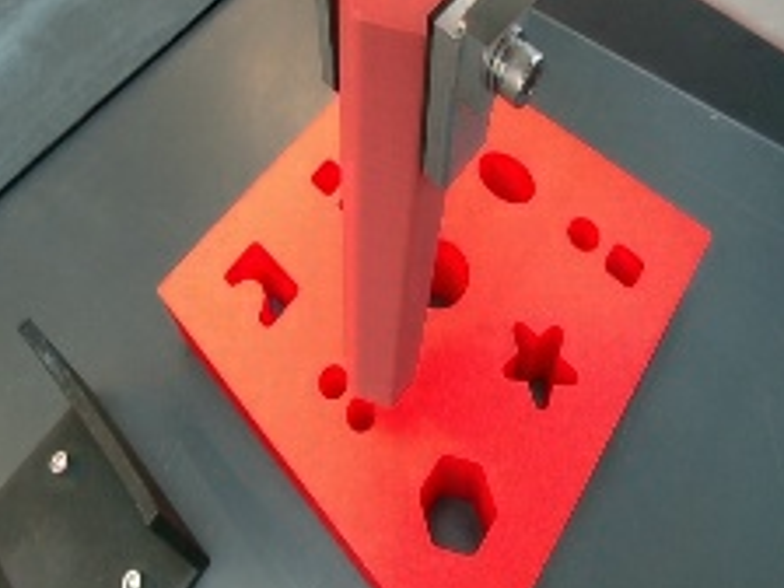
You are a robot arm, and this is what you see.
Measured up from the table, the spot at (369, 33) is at 23.5 cm.
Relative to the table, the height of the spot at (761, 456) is 0.0 cm.
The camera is 31.5 cm above the table.
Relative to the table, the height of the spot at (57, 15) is 4.7 cm.
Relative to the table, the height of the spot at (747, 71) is 3.0 cm.
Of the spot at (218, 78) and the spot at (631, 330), the spot at (218, 78) is lower.
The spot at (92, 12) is 3.8 cm above the table.
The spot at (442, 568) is 4.9 cm above the table.
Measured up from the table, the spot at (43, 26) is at 4.7 cm.
